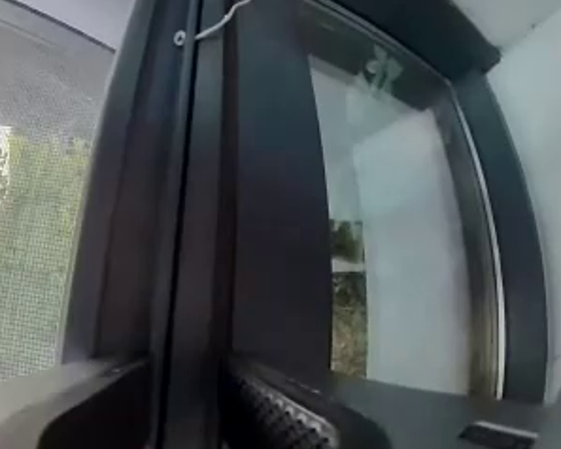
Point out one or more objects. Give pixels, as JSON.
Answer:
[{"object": "bar", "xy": [214, 202]}]

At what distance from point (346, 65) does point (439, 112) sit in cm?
31.4

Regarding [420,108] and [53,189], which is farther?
[420,108]

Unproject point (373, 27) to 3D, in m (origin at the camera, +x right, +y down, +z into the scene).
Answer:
(0.206, -0.384, 0.517)

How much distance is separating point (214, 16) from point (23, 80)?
441mm

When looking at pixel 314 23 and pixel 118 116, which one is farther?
pixel 314 23

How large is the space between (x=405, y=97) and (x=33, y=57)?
0.82 m

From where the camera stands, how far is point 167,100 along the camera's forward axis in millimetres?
112

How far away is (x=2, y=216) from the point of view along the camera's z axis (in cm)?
27.8

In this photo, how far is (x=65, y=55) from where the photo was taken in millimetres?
374

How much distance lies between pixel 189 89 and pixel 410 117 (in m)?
0.73

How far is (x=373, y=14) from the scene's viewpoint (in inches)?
19.34

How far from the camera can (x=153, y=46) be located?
0.11 meters

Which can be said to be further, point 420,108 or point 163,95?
point 420,108

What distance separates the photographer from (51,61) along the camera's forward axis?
0.35 m

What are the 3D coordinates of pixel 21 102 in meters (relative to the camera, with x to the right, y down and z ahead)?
(-0.403, -0.203, 0.309)

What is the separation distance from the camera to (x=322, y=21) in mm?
479

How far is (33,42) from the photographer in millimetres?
321
